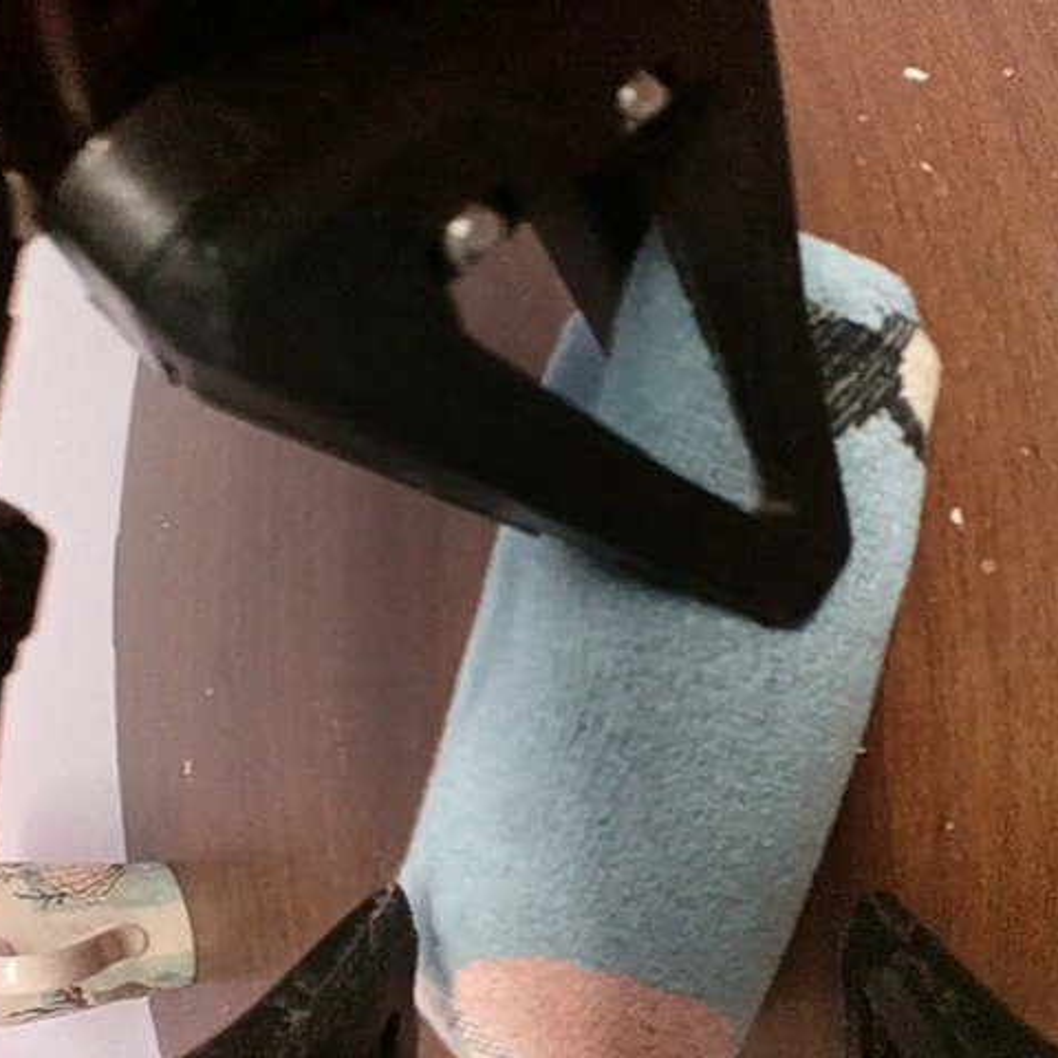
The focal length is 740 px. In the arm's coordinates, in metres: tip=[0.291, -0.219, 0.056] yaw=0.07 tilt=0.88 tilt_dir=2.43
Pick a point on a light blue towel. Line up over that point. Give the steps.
Light blue towel: pixel (649, 750)
Going straight down, the gripper lands at: (628, 936)
Gap right in the image ≈ 0.009 m
Gap up in the image ≈ 0.027 m
Image right, in the arm's axes = (cos(yaw), sin(yaw)) = (cos(0.07), sin(0.07)) = (0.998, 0.070)
Image up, in the arm's axes = (-sin(yaw), cos(yaw)) = (-0.070, 0.998)
Move = gap right × image right + gap up × image up = 0.009 × (0.998, 0.070) + 0.027 × (-0.070, 0.998) = (0.007, 0.028) m
New position = tip + move = (0.291, -0.219) + (0.007, 0.028) = (0.298, -0.191) m
Distance to move = √(0.007² + 0.028²) = 0.029 m
Lined up to begin with (within 0.02 m)? 0.029 ≥ 0.02, so no
